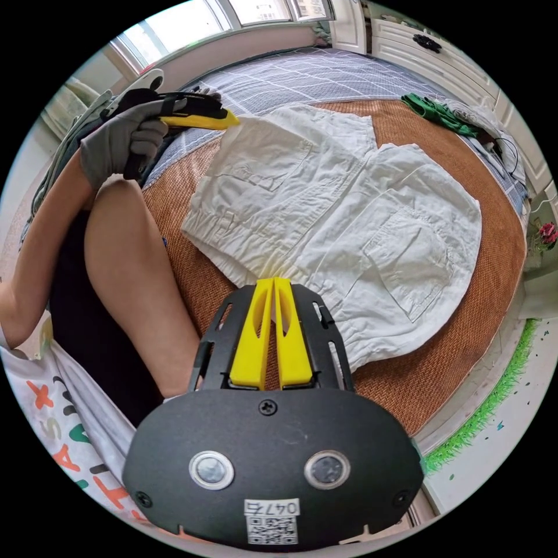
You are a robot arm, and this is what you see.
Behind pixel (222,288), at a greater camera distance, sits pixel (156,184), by four inches.
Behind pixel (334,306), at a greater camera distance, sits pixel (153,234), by two inches.
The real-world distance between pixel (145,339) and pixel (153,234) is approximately eight inches.
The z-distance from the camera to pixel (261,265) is nine inches.
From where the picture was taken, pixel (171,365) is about eight inches away.
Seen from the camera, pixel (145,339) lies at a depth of eight inches.
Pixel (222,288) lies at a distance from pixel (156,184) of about seventeen inches.
